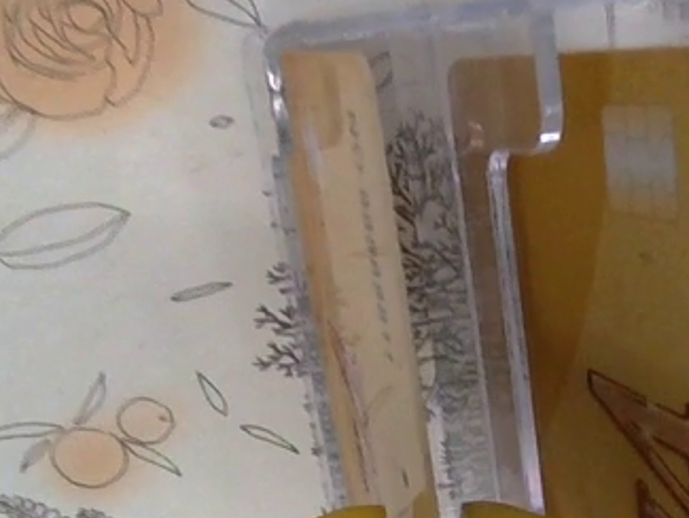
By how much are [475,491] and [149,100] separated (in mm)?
78

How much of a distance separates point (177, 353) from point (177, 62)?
1.75 inches

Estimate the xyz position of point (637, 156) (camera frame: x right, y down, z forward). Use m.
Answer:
(0.029, -0.010, 0.078)

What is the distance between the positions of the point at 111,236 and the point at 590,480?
0.076 meters

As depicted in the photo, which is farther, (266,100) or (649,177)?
(266,100)

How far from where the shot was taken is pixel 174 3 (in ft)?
0.385

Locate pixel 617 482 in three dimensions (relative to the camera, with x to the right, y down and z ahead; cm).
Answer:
(3.2, 2.6, 9.5)

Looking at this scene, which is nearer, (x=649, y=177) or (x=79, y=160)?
(x=649, y=177)

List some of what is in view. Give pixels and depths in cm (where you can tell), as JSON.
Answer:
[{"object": "clear tray", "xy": [622, 5]}, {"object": "edge-on credit card", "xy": [369, 334], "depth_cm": 12.2}]

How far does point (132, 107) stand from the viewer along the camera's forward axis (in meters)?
0.121

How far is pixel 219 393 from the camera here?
134mm

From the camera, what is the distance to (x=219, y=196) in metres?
0.125

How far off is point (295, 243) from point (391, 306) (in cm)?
1.9

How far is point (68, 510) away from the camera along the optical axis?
139 millimetres

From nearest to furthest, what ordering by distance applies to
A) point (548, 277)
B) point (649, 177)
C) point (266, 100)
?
point (649, 177)
point (548, 277)
point (266, 100)

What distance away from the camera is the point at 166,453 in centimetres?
13.7

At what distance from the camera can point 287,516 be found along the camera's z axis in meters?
0.140

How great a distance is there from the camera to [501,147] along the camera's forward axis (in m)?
0.107
